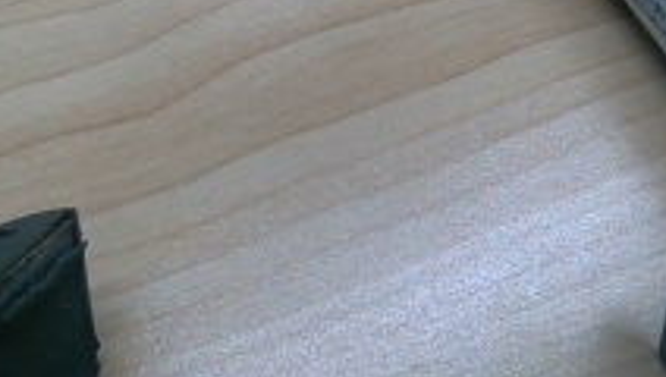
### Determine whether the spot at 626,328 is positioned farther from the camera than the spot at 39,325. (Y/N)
Y

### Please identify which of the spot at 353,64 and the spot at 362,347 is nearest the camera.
the spot at 362,347

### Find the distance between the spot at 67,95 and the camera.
5 in

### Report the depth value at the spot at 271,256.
4 in

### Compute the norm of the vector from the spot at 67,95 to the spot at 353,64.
2 in

